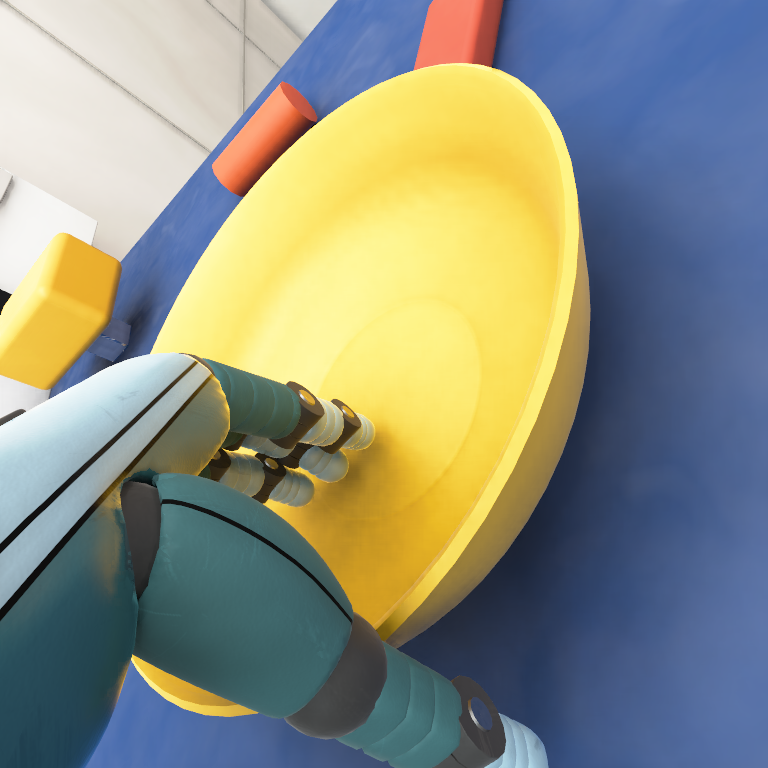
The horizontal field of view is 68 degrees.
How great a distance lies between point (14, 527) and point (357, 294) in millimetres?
179

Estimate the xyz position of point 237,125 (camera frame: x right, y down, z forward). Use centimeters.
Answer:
(-12.2, -21.5, 47.6)

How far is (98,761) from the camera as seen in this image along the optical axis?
0.817ft

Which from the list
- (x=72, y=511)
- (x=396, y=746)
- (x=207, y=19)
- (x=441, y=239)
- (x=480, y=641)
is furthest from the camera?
(x=207, y=19)

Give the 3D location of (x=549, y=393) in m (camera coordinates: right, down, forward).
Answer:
(0.029, 0.002, 0.099)

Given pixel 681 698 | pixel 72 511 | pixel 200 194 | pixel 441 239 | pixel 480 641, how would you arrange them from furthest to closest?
pixel 200 194
pixel 441 239
pixel 480 641
pixel 681 698
pixel 72 511

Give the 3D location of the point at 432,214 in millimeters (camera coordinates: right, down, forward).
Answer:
(17, -61, 205)

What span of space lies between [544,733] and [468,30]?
0.822 ft

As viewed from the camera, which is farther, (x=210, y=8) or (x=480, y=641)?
(x=210, y=8)

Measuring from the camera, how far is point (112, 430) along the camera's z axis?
82 millimetres

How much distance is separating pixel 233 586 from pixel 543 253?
0.12m

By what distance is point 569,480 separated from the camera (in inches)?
5.84

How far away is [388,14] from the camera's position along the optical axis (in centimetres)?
34.8

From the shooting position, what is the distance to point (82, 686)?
0.197ft

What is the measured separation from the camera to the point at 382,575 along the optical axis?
160 millimetres

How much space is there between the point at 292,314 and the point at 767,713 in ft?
0.66

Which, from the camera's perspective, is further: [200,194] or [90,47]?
[90,47]

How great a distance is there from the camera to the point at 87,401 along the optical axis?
0.09m

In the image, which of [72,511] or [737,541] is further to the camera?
[737,541]

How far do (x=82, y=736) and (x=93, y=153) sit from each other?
995mm

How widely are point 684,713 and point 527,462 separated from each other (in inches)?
2.43

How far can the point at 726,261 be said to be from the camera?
14.2 centimetres

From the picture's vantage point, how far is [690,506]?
12.6cm
